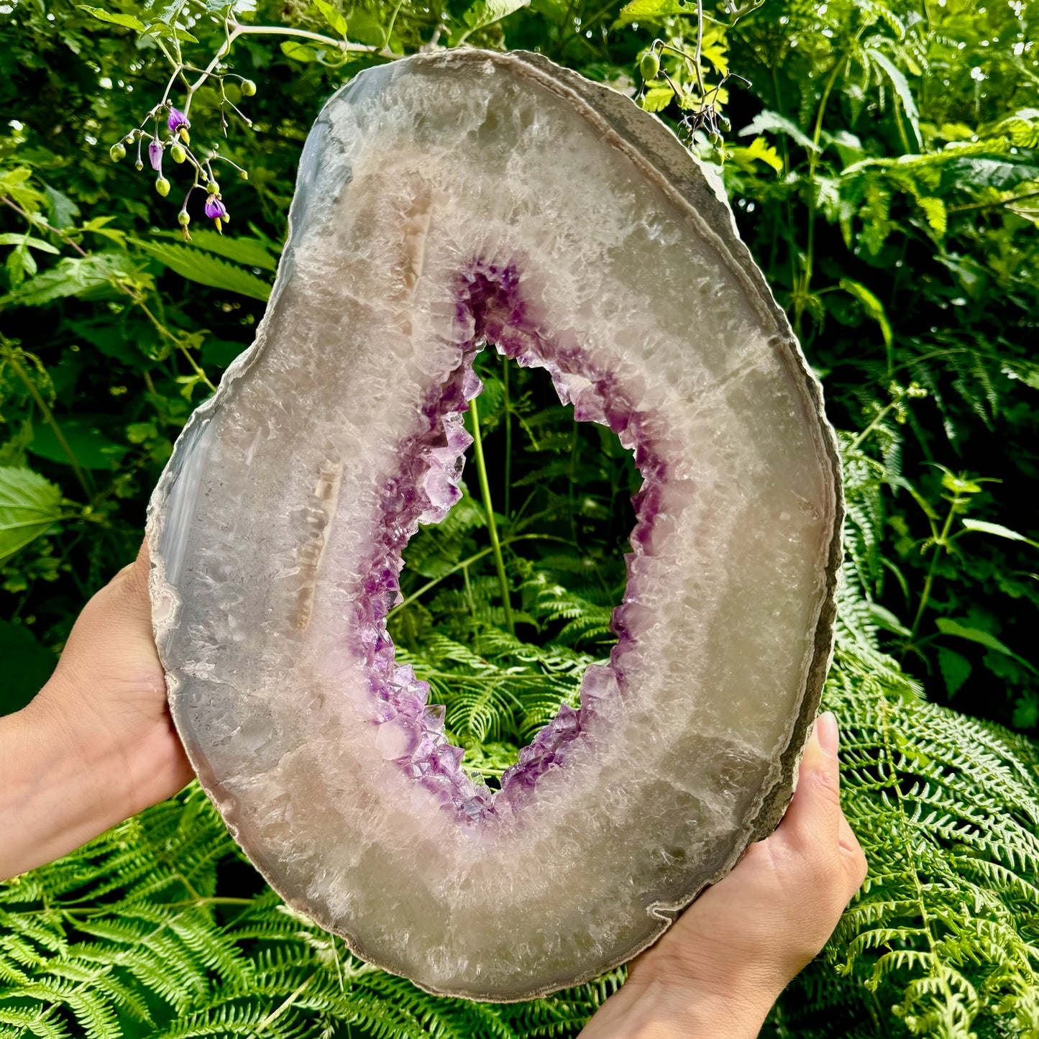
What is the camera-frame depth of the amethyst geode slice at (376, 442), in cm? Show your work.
Edges: (494, 53), (494, 1003)
Actual span parallel to the image plane ~ 30.9 cm
Apparent span = 1003 - 53 = 950 px
Focal length ~ 1100 px
Distance from the camera = focal length * actual span / apparent span = 1100 * 30.9 / 950 = 35.8 cm
